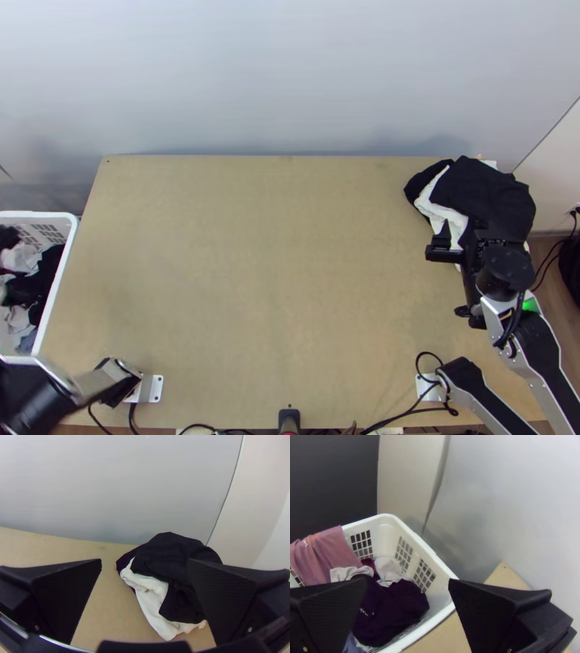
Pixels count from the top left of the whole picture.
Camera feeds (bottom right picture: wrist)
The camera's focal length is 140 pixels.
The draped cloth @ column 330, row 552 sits 37 centimetres from the camera.
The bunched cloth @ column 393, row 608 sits 38 centimetres from the camera.
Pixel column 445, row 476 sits 54 centimetres from the camera.
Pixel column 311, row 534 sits 71 centimetres from the camera.
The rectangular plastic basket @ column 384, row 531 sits 51 centimetres from the camera.
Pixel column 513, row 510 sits 41 centimetres from the camera.
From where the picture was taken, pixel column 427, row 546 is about 43 centimetres away.
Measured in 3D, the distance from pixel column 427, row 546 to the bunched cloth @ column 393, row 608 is 22 centimetres.
